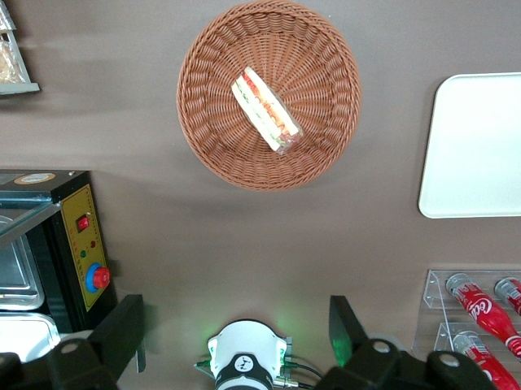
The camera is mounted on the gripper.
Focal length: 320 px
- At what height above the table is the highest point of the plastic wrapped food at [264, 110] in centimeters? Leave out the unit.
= 13.0
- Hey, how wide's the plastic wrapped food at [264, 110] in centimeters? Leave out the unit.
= 5.6
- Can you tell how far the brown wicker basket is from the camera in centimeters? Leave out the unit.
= 50.8
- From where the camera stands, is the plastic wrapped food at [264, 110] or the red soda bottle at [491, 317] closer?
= plastic wrapped food
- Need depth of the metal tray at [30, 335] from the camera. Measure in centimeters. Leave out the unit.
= 59.5
